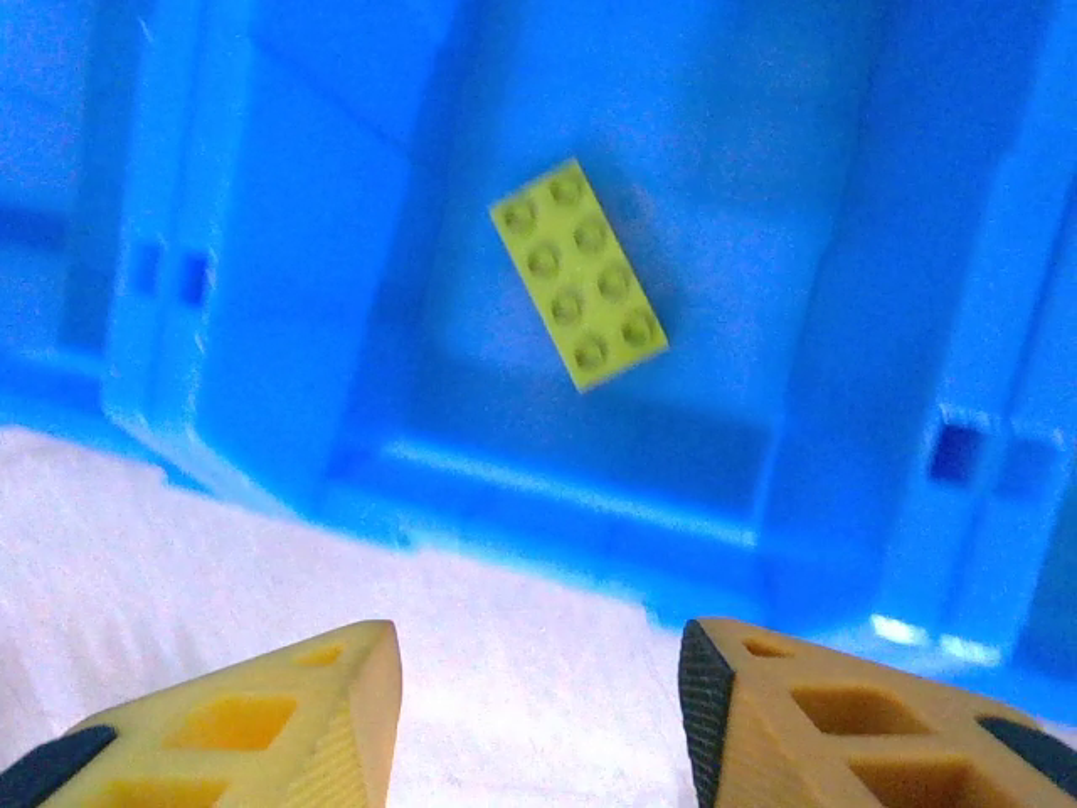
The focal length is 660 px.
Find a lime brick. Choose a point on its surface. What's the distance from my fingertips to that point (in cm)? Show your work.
Where the fingertips would meet: pixel (541, 655), depth ≈ 9.3 cm
Lime brick: pixel (578, 273), depth ≈ 20.4 cm
Ahead = object depth - fingertip depth = 20.4 - 9.3 = 11.1 cm
Right of the fingertips ≈ 1.3 cm
Down from the fingertips ≈ -7.6 cm
Total distance = √(ahead² + right² + down²) = √(11.1² + 1.3² + (-7.6)²) = 13.5 cm
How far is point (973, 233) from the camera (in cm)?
10.7
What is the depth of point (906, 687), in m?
0.069
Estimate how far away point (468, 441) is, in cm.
23.6
